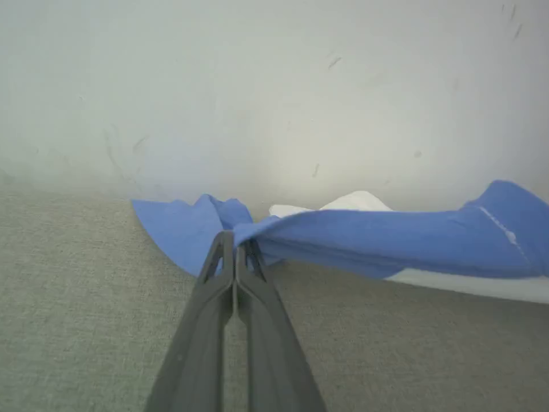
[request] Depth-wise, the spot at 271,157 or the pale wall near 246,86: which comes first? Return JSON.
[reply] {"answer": "pale wall near 246,86"}
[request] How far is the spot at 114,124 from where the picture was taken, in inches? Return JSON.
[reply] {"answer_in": 12.2}
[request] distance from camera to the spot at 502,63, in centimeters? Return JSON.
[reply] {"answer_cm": 30.0}
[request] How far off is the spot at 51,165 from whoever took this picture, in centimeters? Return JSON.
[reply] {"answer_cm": 33.7}
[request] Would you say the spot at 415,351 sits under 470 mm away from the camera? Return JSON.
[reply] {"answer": true}
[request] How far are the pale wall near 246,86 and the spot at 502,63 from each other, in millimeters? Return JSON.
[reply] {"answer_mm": 263}
